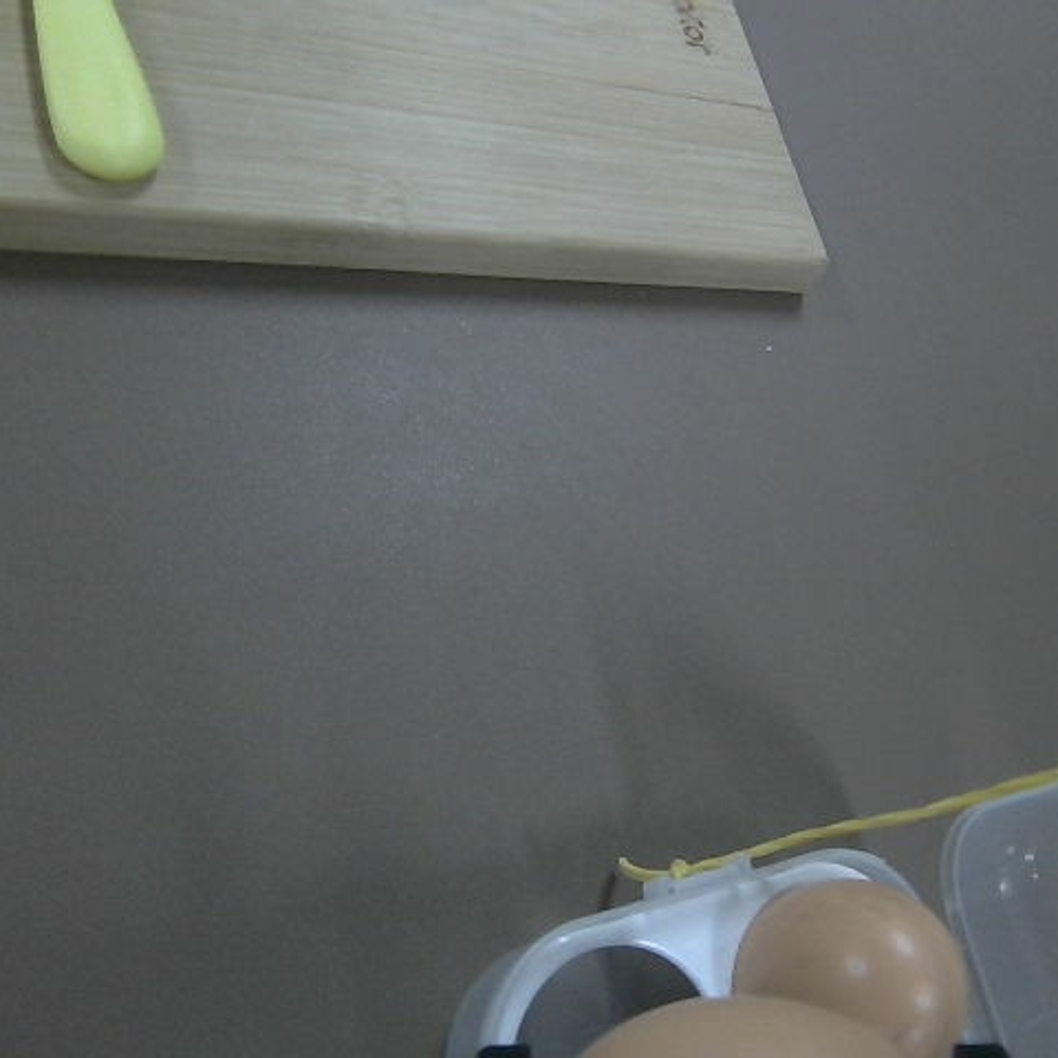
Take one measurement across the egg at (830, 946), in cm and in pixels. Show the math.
Real size: about 4.2 cm
Edge pixels: (756, 916), (966, 1001)
Apparent size = sqrt((966 - 756)^2 + (1001 - 916)^2) = 227 px
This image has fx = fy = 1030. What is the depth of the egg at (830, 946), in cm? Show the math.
Distance from the camera = focal length * real size / apparent size = 1030 * 4.2 / 227 = 19.1 cm
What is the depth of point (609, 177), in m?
0.303
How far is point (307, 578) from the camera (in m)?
0.231
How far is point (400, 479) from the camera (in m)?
0.251
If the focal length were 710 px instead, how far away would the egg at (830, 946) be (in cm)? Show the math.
Distance from the camera = focal length * real size / apparent size = 710 * 4.2 / 227 = 13.1 cm
